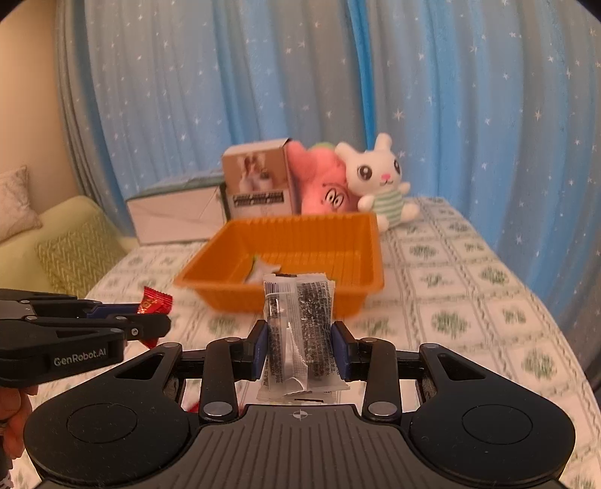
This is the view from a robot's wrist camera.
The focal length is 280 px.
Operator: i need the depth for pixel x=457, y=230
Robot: Its depth is about 20.1 in.
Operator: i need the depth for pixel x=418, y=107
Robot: Its depth is about 22.6 in.
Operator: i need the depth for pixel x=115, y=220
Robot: Its depth is about 50.9 in.
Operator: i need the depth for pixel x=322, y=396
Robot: Its depth is about 5.0 in.
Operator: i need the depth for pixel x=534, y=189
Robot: Its depth is about 22.2 in.
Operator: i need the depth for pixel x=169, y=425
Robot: Its depth is about 1.9 in.
